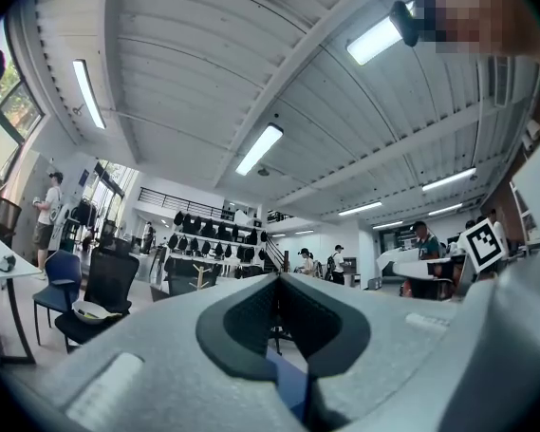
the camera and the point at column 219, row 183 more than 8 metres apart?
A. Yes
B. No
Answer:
B
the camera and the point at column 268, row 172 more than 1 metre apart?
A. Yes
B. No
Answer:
A
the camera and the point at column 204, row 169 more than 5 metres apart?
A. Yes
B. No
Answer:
B
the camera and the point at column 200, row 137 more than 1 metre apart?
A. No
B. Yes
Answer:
B
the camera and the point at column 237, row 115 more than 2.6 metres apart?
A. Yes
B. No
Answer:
B
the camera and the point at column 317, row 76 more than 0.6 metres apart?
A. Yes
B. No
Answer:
A
